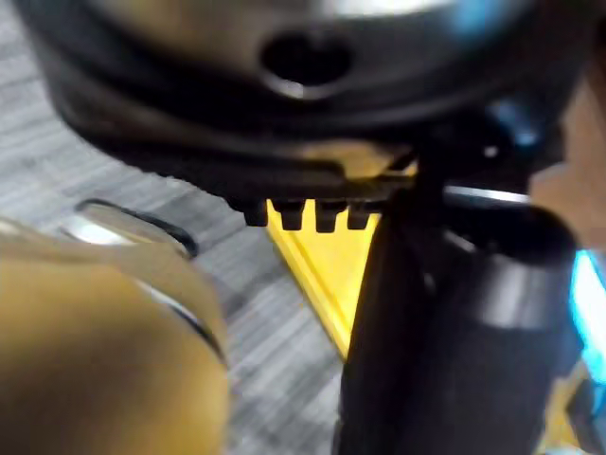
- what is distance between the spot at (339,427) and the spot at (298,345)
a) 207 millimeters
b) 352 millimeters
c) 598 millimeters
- c) 598 millimeters
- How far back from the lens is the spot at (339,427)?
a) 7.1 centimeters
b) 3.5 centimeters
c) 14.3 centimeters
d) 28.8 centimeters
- a) 7.1 centimeters
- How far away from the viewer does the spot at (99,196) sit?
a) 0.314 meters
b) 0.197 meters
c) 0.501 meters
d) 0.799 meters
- c) 0.501 meters
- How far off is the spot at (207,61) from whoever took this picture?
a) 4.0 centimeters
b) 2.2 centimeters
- a) 4.0 centimeters
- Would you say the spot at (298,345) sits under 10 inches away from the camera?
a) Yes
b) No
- b) No
